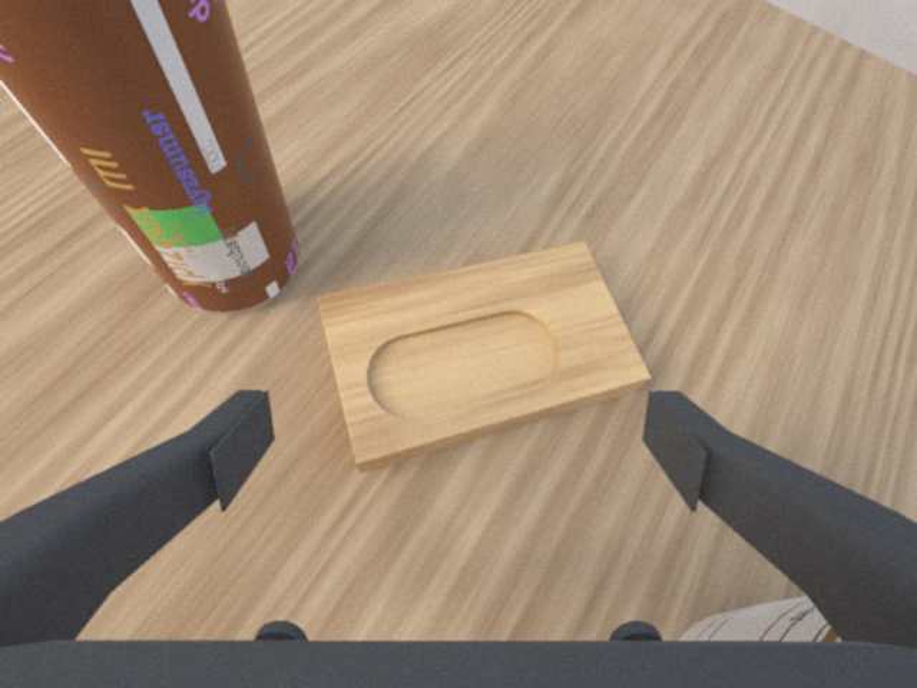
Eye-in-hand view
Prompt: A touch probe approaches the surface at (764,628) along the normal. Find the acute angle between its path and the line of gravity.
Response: 82°

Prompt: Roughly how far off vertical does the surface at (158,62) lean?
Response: 0°

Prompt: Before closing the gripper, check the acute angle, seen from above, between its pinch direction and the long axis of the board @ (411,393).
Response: 18°

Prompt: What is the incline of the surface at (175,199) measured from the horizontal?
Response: 90°

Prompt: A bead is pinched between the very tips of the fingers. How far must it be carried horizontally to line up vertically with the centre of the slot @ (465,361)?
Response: 0.035 meters

